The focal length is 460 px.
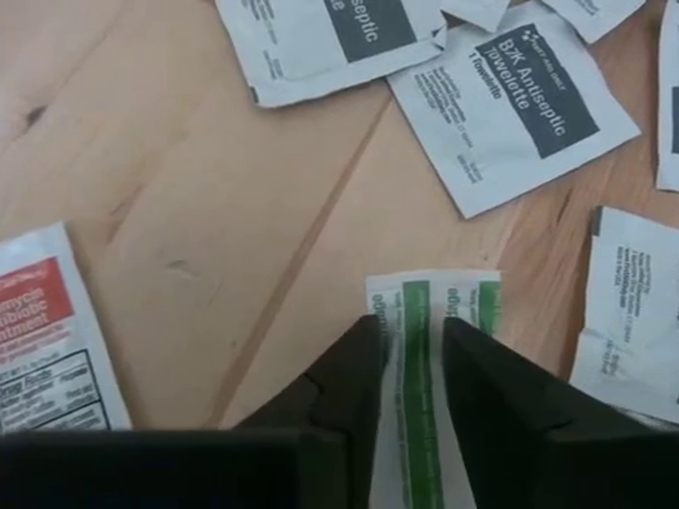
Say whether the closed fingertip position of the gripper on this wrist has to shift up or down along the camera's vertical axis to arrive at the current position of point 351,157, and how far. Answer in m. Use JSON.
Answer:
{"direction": "up", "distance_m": 0.043}

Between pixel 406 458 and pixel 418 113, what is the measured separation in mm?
86

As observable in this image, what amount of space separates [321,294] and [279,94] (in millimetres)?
53

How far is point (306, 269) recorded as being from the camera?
4.46 inches

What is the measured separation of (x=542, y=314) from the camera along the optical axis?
0.369 ft

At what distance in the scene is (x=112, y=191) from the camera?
0.380 ft

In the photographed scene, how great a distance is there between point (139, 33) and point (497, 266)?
4.35 inches

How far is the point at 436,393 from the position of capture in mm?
109

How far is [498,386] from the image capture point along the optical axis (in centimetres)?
7.0

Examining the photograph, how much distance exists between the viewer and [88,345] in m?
0.11

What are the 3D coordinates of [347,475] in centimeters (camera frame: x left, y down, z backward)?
(-0.1, 2.7, -5.7)

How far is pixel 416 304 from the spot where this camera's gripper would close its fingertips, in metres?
0.008

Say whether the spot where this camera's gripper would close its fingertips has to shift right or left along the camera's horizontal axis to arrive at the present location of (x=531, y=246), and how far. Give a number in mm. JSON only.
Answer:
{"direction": "right", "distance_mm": 32}

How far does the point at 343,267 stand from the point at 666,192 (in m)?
0.09

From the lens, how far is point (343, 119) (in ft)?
0.39

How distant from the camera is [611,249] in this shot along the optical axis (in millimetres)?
115

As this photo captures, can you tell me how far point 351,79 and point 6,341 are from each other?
0.10 m

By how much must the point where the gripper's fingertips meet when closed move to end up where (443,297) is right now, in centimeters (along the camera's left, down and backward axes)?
(-0.8, -0.8, -0.5)

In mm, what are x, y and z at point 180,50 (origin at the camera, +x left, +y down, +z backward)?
(41, -53, -122)

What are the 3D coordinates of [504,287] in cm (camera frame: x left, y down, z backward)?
(-4.1, 0.8, -11.3)

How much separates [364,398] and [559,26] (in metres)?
0.12

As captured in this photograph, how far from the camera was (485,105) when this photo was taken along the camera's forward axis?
0.12 metres
